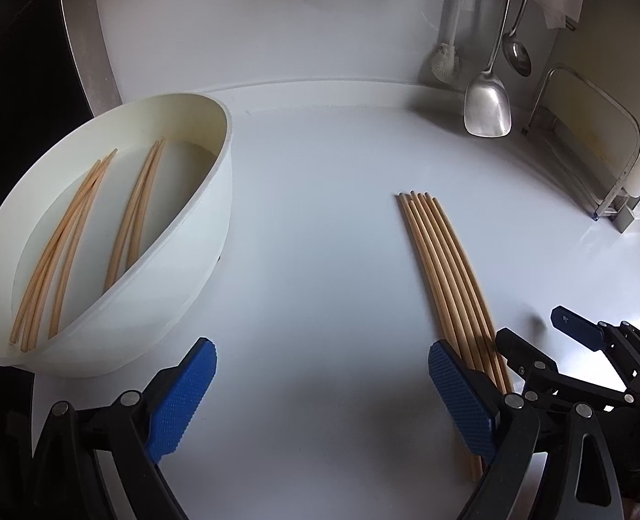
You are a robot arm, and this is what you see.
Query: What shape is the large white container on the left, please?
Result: It is a rounded oval with an open top.
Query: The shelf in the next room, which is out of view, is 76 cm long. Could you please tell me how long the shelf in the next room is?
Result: The shelf in the next room is 76 cm long.
Query: Estimate the distance that separates the white bowl at pixel <176, 278> and the spot at <520, 73>.
Result: Approx. 44.9 centimeters.
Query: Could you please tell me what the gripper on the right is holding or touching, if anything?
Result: It appears to be gripping a bundle of thin wooden chopsticks.
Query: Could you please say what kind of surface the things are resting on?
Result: A smooth, pale grey-white countertop.
